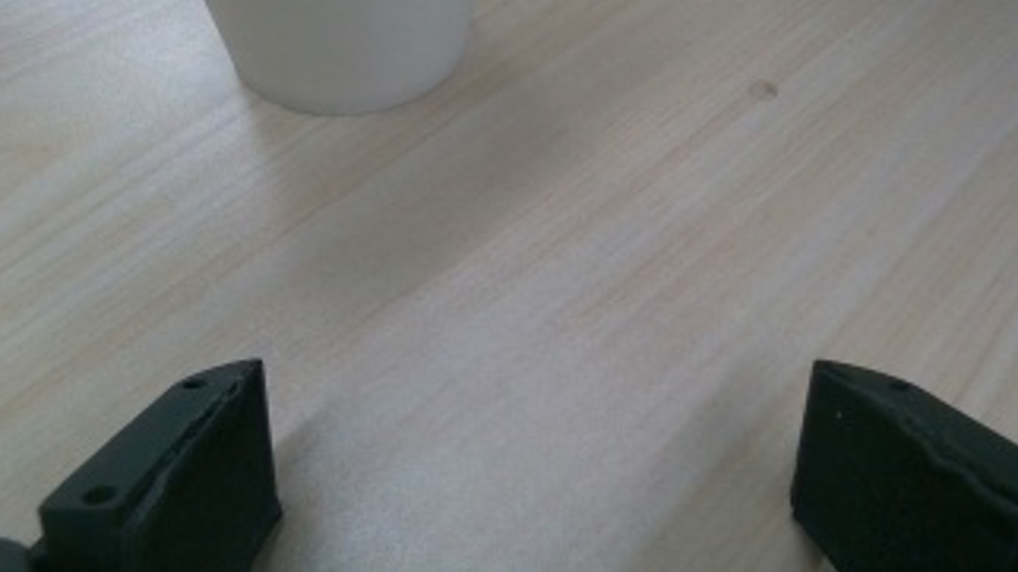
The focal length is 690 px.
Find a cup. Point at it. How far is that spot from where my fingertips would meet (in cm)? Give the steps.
Where the fingertips would meet: pixel (523, 403), depth ≈ 11.4 cm
Cup: pixel (339, 33), depth ≈ 12.6 cm
Ahead = object depth - fingertip depth = 12.6 - 11.4 = 1.2 cm
Right of the fingertips ≈ -3.3 cm
Down from the fingertips ≈ -6.7 cm
Straight-line distance = sqrt(ahead^2 + right^2 + down^2) = sqrt(1.2^2 + (-3.3)^2 + (-6.7)^2) = 7.6 cm
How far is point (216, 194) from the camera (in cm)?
13.8
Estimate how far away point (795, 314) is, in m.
0.122
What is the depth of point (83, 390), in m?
0.117
